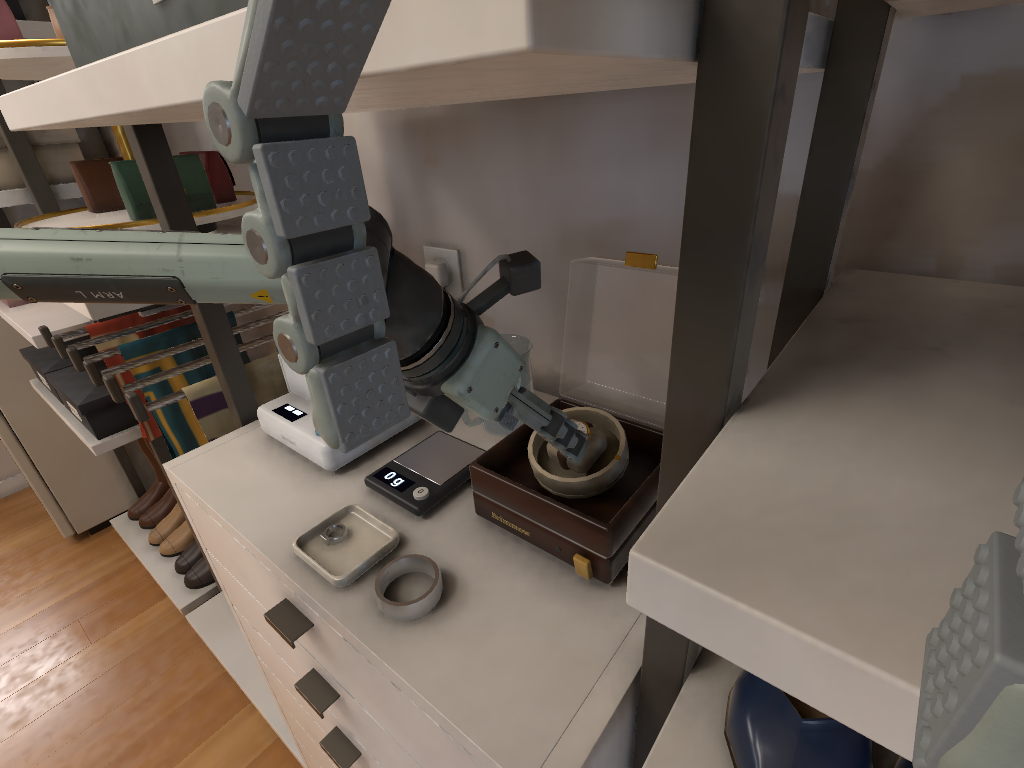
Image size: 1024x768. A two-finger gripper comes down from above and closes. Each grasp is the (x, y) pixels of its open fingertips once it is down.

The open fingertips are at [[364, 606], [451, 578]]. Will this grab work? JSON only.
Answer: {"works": true}

